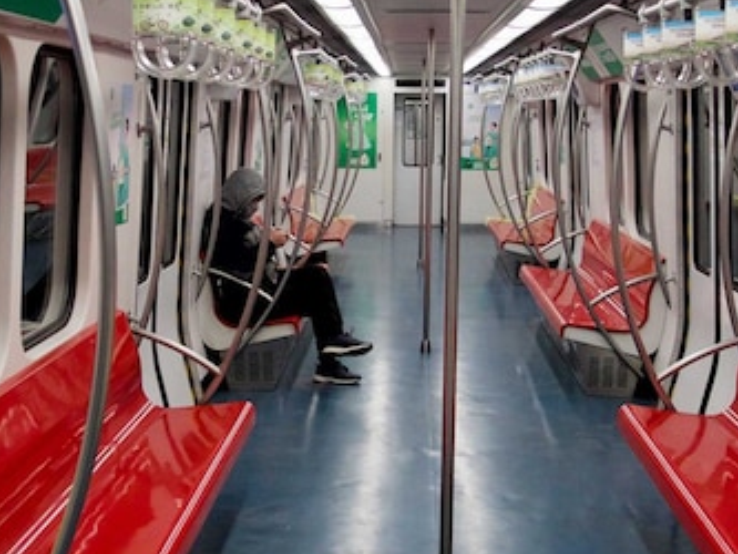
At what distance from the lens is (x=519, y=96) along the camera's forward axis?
10134mm

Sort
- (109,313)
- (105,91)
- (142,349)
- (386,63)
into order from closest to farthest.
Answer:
(109,313) < (105,91) < (142,349) < (386,63)

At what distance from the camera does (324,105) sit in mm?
10166

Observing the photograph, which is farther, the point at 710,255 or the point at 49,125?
the point at 49,125

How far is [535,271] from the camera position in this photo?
946cm

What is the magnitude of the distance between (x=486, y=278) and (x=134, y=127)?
7.59 meters

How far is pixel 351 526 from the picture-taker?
4.88m

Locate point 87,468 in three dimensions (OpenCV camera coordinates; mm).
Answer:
(-505, 344, 2096)

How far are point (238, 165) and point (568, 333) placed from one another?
2984mm

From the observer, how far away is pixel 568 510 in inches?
200

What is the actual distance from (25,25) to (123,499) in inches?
59.6

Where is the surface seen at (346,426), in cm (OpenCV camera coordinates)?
(-12, 82, 647)

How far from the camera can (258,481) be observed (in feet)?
17.9

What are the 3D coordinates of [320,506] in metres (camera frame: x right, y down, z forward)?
(-0.21, 1.00, 5.13)

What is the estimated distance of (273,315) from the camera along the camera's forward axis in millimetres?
7524

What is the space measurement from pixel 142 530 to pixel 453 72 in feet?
5.65

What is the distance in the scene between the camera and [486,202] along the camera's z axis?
18.5 m

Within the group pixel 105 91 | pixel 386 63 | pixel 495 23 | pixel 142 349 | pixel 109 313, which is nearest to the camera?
pixel 109 313

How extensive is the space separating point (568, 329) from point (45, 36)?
3.96m

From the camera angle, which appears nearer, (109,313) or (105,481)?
(109,313)

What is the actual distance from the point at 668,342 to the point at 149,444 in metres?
3.40

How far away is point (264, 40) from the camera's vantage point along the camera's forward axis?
4.73m

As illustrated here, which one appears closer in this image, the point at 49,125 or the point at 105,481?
the point at 105,481
